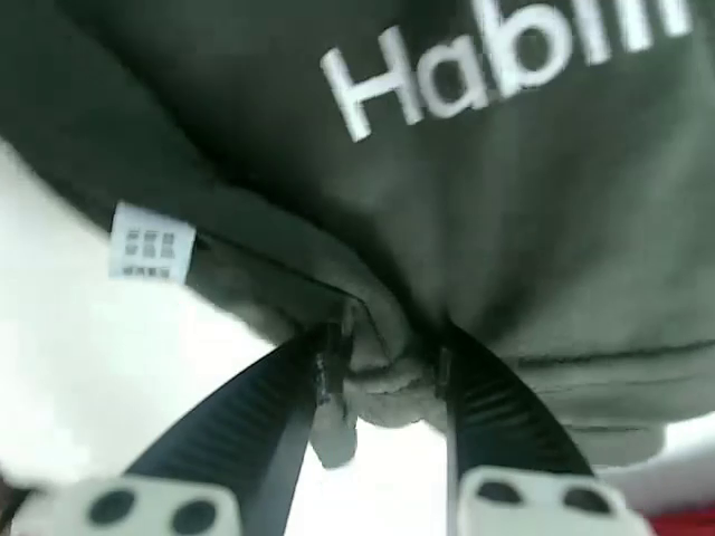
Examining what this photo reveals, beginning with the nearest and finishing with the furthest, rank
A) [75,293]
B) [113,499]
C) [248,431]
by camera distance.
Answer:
[113,499] < [248,431] < [75,293]

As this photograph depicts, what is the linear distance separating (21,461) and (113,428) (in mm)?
57

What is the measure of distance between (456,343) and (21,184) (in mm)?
132

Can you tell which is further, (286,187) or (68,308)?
(68,308)

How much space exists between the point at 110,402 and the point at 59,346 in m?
0.029

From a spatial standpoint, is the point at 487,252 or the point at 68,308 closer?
the point at 487,252

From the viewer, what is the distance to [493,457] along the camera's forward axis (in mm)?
86

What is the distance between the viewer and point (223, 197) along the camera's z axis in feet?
0.402

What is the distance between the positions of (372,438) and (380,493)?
0.034 meters

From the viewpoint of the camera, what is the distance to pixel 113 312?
0.559 feet

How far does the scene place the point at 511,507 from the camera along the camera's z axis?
0.238 ft

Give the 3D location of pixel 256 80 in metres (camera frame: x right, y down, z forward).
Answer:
(-0.025, -0.042, 0.112)

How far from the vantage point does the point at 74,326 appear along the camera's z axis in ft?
0.576

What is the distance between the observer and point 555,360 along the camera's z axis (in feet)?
0.477

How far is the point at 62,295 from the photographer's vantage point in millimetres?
169

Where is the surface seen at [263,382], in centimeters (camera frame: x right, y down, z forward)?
(-2.3, 2.4, 10.8)

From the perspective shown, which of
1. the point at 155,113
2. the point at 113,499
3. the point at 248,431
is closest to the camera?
the point at 113,499

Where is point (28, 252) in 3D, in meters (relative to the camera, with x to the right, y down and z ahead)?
(-0.108, -0.005, 0.160)

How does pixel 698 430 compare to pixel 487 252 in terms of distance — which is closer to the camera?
pixel 487 252

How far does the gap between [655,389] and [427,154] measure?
9.7 centimetres

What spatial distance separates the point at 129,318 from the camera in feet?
0.562

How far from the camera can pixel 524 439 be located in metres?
0.090

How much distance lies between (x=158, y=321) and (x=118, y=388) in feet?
0.133
